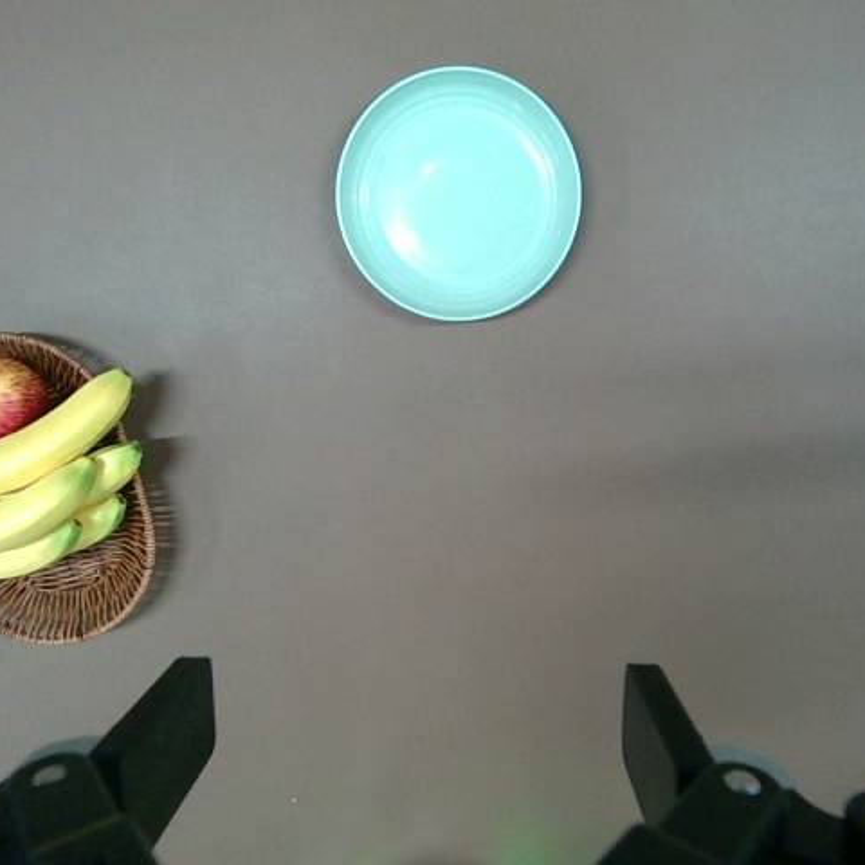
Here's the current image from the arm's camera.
Please work out how wide the plate located at column 460, row 179 is. Tell me briefly.
Looks like 19.9 centimetres.
Give me the range from the camera to the plate located at column 460, row 179. Tell me briefly.
The depth is 57.9 centimetres.
